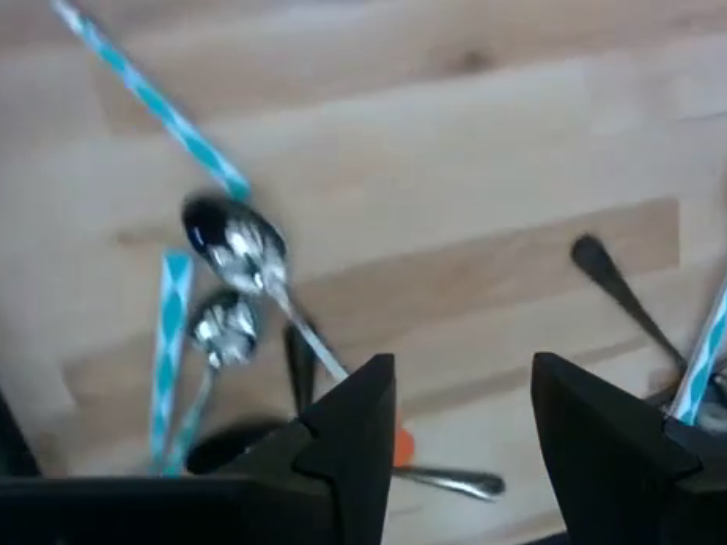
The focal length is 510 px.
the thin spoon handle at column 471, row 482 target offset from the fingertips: 2.5cm right, 18.5cm down and 18.3cm forward
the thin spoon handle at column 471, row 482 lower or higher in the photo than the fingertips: lower
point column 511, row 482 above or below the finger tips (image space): below
